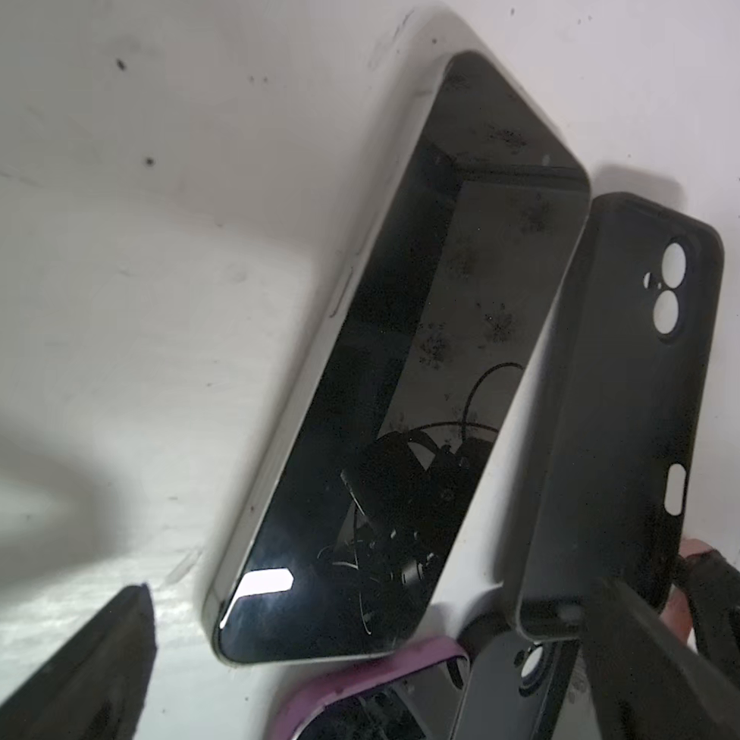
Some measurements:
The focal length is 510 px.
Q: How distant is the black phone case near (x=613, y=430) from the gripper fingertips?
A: 141 millimetres
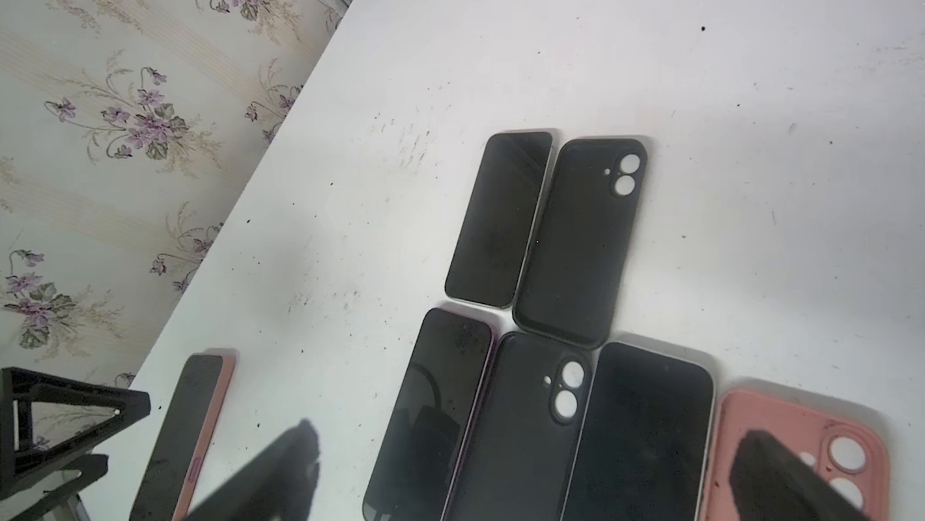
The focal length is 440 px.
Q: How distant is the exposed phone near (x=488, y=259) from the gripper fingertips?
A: 268 millimetres
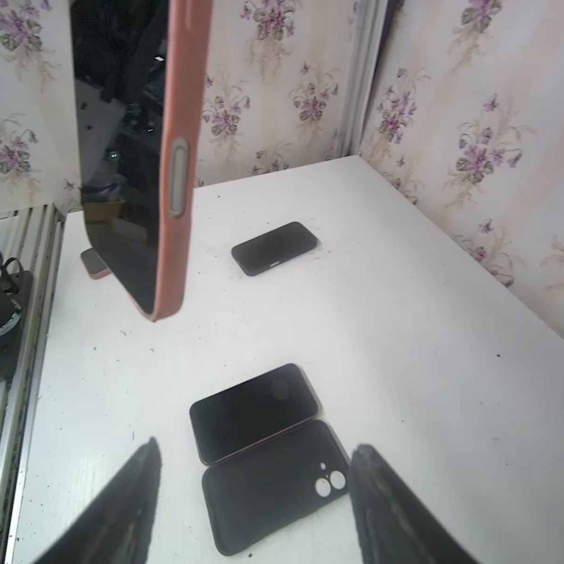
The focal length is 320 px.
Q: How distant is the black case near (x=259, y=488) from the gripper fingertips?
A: 282 millimetres
